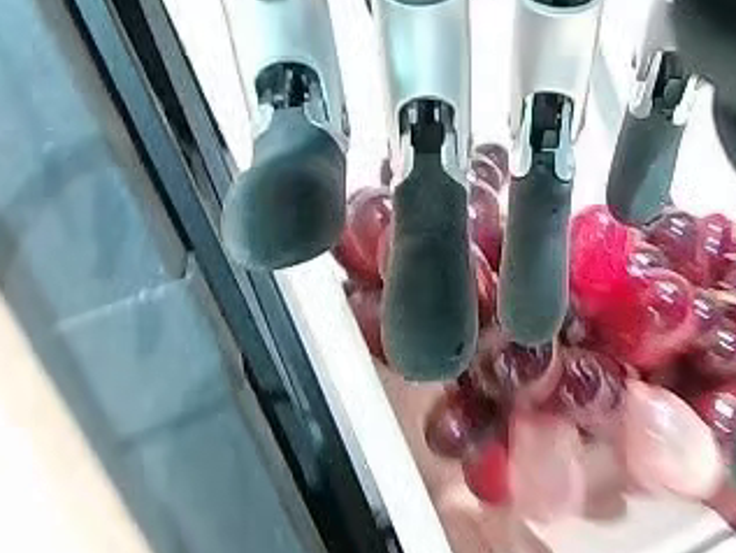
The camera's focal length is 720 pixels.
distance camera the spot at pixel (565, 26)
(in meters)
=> Approximately 0.131m.
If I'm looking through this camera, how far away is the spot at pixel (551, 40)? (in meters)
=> Approximately 0.134m.
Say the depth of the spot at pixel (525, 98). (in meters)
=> Approximately 0.147m.
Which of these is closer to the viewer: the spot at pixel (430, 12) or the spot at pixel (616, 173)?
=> The spot at pixel (430, 12).
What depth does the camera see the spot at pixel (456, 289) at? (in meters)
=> Approximately 0.130m.
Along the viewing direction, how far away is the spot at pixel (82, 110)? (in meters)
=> Approximately 0.151m.
